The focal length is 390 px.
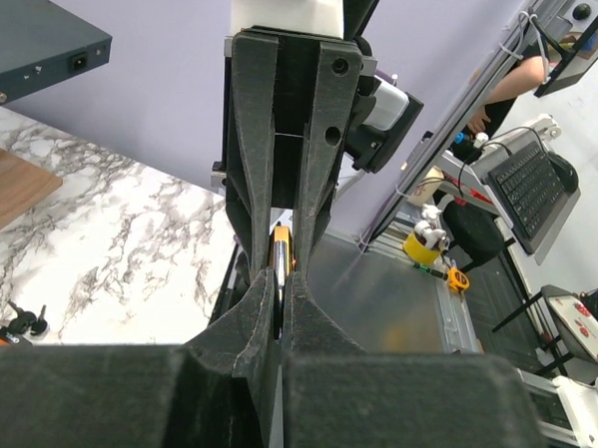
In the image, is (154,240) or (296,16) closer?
(296,16)

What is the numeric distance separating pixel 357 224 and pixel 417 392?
3.082 feet

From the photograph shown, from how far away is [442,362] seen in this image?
3.2 centimetres

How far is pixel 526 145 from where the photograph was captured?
790 mm

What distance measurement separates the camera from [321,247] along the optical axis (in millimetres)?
915

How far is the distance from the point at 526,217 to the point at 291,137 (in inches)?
21.91

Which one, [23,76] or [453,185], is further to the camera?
[453,185]

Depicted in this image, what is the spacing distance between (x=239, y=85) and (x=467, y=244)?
5.399ft

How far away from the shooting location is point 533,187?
0.70 m

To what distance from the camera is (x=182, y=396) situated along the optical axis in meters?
0.04

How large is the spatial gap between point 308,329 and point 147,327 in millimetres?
599

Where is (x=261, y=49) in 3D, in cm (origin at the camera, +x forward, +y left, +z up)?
(18.5, 1.8, 8.2)

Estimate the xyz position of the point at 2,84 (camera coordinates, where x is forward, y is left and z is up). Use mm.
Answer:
(431, 328, 155)

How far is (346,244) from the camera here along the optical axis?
3.155 ft

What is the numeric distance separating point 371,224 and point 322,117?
772 millimetres

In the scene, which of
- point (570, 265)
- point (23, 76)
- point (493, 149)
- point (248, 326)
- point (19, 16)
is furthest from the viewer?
point (570, 265)

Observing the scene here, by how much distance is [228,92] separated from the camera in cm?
21.1

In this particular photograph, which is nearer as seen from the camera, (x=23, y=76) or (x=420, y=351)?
(x=23, y=76)

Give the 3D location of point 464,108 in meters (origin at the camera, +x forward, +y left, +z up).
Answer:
(0.733, -0.311, 0.217)

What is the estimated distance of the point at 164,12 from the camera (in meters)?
0.71

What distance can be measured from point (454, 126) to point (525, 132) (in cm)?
21.6

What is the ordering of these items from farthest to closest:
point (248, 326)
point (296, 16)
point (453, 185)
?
point (453, 185) → point (296, 16) → point (248, 326)

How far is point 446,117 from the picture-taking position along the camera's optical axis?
759 millimetres
